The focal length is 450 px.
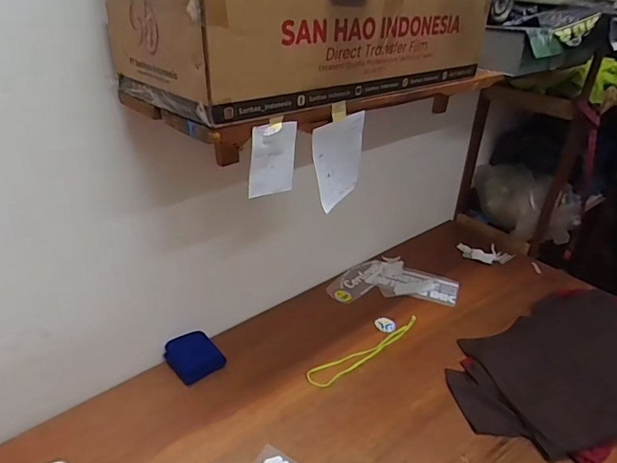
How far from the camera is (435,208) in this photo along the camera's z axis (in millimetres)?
1599

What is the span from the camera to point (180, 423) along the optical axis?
3.108ft

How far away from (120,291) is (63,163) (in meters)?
0.308

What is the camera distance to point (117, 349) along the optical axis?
1038mm

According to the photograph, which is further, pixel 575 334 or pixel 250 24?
pixel 575 334

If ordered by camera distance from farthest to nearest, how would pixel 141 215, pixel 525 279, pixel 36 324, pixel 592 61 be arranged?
pixel 525 279
pixel 592 61
pixel 141 215
pixel 36 324

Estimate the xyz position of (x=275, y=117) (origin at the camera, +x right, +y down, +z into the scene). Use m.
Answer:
(-0.045, -0.158, 0.620)

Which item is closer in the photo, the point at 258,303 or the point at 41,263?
the point at 41,263

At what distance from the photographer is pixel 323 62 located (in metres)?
0.636

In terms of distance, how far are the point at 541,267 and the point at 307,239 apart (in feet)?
2.640

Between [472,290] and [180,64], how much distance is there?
1.125 meters

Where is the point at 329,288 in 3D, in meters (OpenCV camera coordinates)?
(0.064, 0.172, 1.356)

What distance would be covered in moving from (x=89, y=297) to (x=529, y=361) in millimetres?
1137

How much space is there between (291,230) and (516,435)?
2.473 ft

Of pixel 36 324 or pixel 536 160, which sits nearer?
pixel 36 324

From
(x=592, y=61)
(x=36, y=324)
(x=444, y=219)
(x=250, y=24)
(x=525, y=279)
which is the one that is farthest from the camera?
(x=444, y=219)

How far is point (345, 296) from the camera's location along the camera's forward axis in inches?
52.64

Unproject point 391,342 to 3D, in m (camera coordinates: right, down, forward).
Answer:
(0.219, 0.294, 1.183)

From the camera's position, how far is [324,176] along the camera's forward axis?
2.395ft

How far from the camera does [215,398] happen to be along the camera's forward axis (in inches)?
39.41

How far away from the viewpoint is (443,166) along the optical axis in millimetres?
1556

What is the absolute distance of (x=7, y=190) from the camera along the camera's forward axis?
87.6cm

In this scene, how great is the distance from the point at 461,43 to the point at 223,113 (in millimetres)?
525
